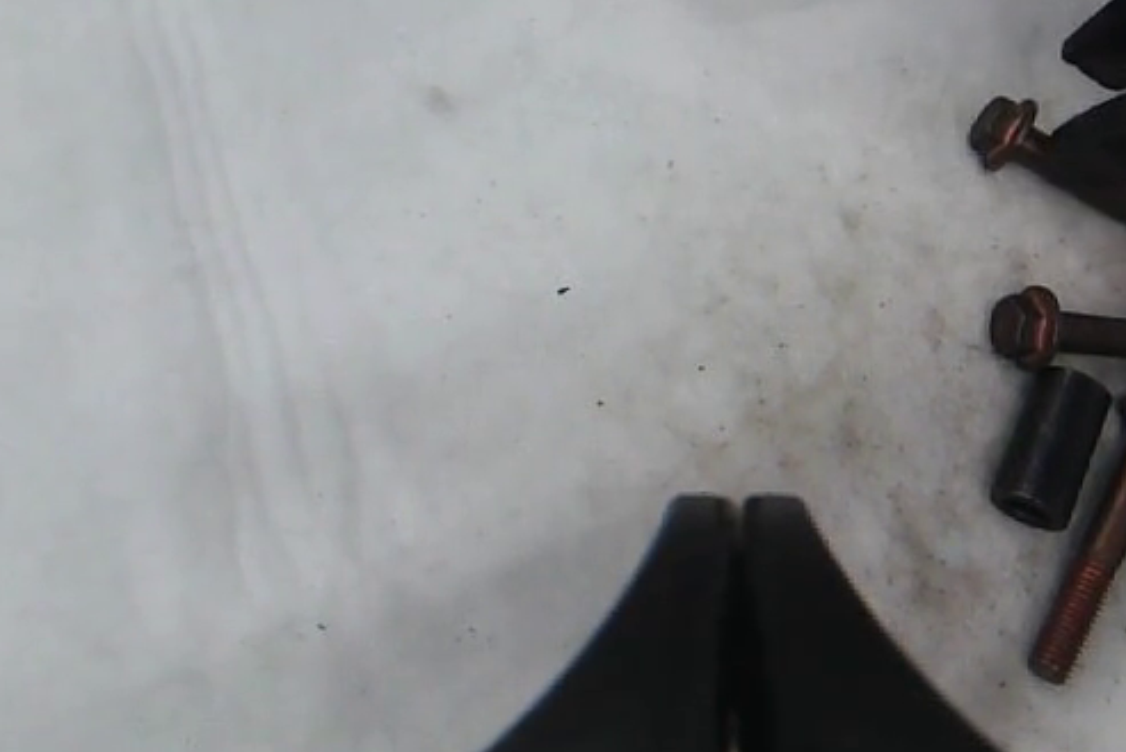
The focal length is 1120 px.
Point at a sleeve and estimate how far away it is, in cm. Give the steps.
Pixel: (1054, 449)
Edges: (1023, 521), (1078, 373)
Size in the image = sqrt((1078 - 1023)**2 + (521 - 373)**2) = 158 px
True size ~ 3.6 cm
Depth = focal length * true size / size in the image = 1120 * 3.6 / 158 = 25.5 cm
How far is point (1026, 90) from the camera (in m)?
0.301
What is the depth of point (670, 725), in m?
0.074
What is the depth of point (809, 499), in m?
0.252
